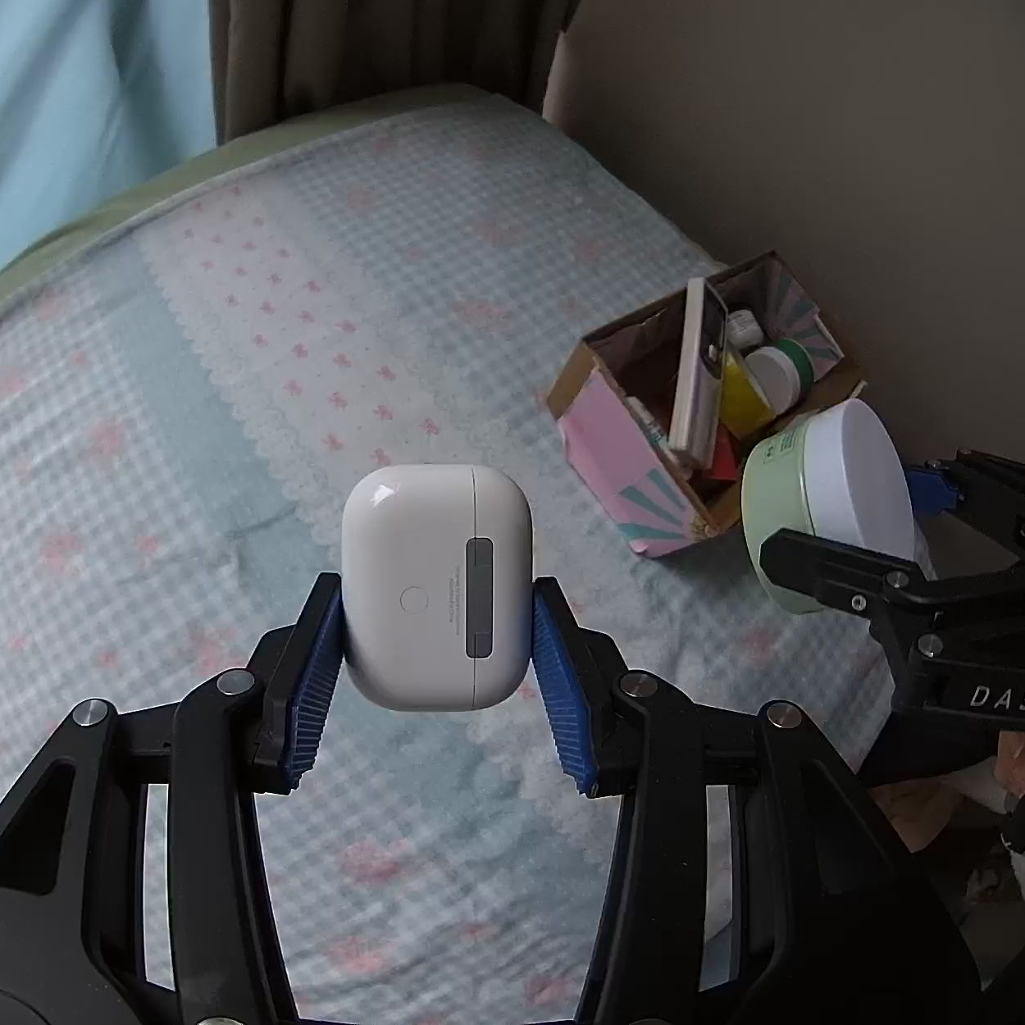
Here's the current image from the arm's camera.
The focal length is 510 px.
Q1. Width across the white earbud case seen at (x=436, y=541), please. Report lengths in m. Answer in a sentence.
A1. To grasp the white earbud case seen at (x=436, y=541), the gripper must open about 0.041 m.

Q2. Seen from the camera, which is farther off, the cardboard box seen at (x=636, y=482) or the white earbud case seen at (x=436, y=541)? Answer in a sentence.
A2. For the cardboard box seen at (x=636, y=482) versus the white earbud case seen at (x=436, y=541), the deeper object is the cardboard box.

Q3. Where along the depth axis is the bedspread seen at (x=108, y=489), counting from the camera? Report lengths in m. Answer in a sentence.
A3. The estimated depth of the bedspread seen at (x=108, y=489) from the camera is 0.358 m.

